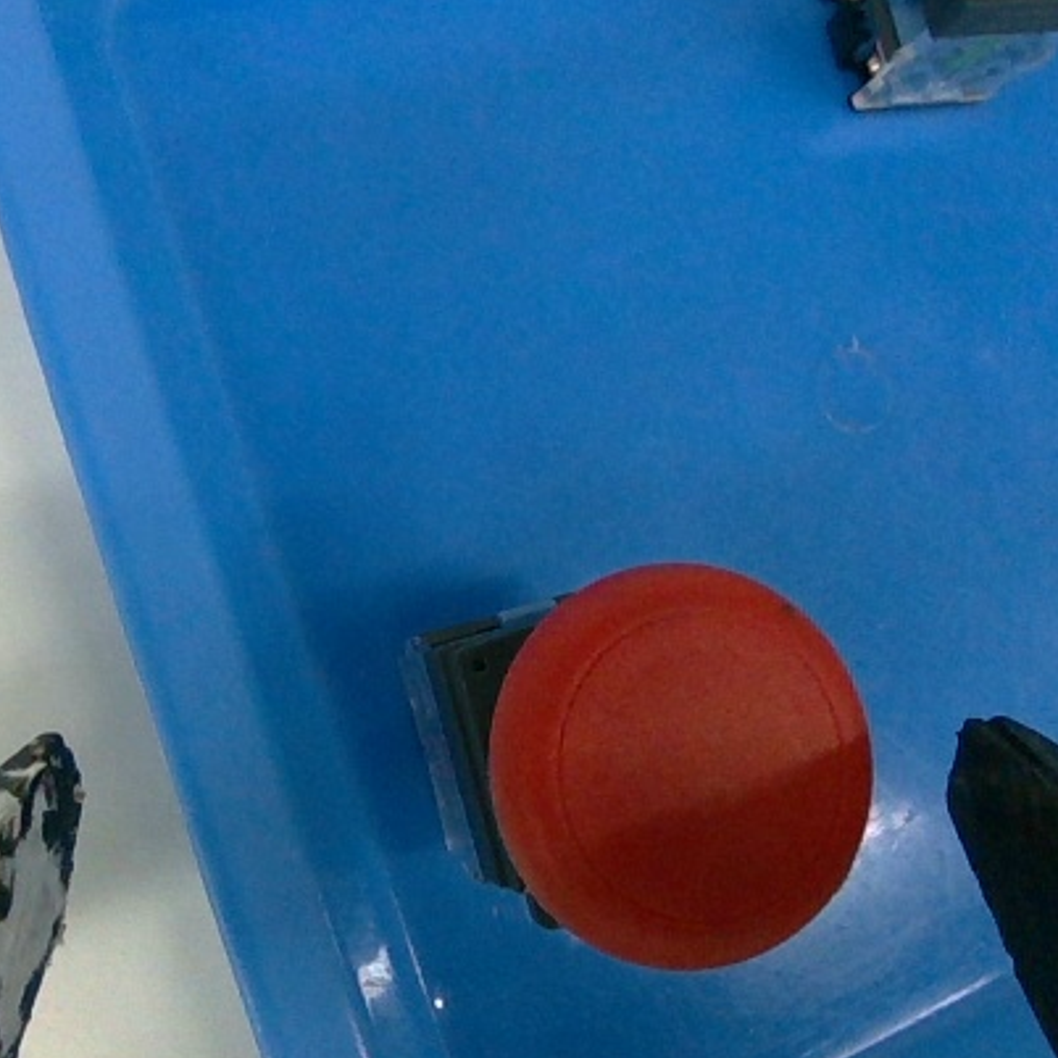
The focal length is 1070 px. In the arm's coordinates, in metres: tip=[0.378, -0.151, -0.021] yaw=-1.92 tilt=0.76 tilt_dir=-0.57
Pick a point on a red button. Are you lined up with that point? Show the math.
Red button: at (680, 761)
Where the gripper would land if lowered vertically: (527, 777)
Offset right in the image ≈ 0.014 m
Offset up in the image ≈ 0.001 m
Image right, in the arm's axes = (cos(yaw), sin(yaw)) = (cos(-1.92), sin(-1.92)) = (-0.342, -0.940)
Image up, in the arm's axes = (-sin(yaw), cos(yaw)) = (0.940, -0.342)
Move = offset right * image right + offset up * image up = 0.014 * (-0.342, -0.940) + 0.001 * (0.940, -0.342) = (-0.004, -0.014) m
Goal = tip + move = (0.378, -0.151) + (-0.004, -0.014) = (0.374, -0.165) m
Length of the move = sqrt((-0.004)^2 + (-0.014)^2) = 0.015 m
Lined up (within 0.02 m)? 0.015 < 0.02, so yes
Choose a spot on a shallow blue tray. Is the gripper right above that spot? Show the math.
Shallow blue tray: at (38, 269)
Where the gripper would land if lowered vertically: (527, 777)
Offset right in the image ≈ -0.053 m
Offset up in the image ≈ 0.067 m
Image right, in the arm's axes = (cos(yaw), sin(yaw)) = (cos(-1.92), sin(-1.92)) = (-0.342, -0.940)
Image up, in the arm's axes = (-sin(yaw), cos(yaw)) = (0.940, -0.342)
Move = offset right * image right + offset up * image up = -0.053 * (-0.342, -0.940) + 0.067 * (0.940, -0.342) = (0.081, 0.027) m
Goal = tip + move = (0.378, -0.151) + (0.081, 0.027) = (0.459, -0.124) m
Length of the move = sqrt(0.081^2 + 0.027^2) = 0.085 m
Lined up (within 0.02 m)? 0.085 >= 0.02, so no
